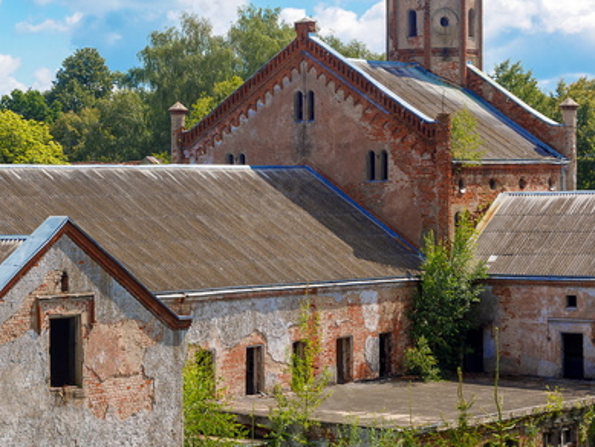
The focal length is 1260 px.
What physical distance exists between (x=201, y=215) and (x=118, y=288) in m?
13.2

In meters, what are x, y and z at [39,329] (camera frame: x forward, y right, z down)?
(18.92, -3.93, 1.62)

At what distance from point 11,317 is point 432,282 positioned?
61.2 ft

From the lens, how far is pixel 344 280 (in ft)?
108

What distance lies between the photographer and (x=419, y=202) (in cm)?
3716

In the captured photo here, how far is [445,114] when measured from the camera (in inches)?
1455

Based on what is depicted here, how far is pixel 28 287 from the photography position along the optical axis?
18659 mm

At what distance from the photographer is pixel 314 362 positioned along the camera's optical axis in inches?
1264

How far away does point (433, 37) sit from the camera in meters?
46.1

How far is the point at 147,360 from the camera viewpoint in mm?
20616

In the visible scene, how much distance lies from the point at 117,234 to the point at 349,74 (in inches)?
446

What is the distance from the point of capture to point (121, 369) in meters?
20.1

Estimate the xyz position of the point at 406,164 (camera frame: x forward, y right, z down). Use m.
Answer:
(37.38, 3.14, -1.73)

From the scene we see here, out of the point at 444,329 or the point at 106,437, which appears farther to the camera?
the point at 444,329

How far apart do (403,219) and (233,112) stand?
7.34 meters

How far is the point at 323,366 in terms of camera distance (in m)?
32.4

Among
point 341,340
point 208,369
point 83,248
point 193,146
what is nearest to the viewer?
point 83,248

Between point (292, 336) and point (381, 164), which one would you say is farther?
point (381, 164)

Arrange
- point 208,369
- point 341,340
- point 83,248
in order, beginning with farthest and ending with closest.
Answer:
point 341,340
point 208,369
point 83,248

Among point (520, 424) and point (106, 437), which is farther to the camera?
point (520, 424)

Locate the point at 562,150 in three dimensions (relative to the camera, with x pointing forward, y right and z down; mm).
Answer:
(43707, 8850, -2465)

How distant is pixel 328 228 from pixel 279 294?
5102mm

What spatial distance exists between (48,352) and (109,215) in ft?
40.2
